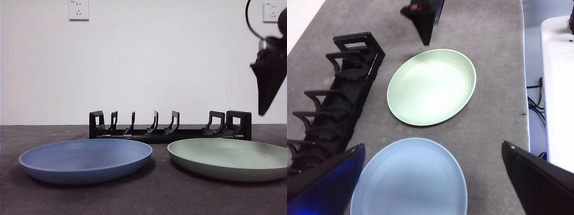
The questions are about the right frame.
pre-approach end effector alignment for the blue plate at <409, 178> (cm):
left 4.4, down 17.2
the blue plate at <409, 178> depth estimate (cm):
36.0
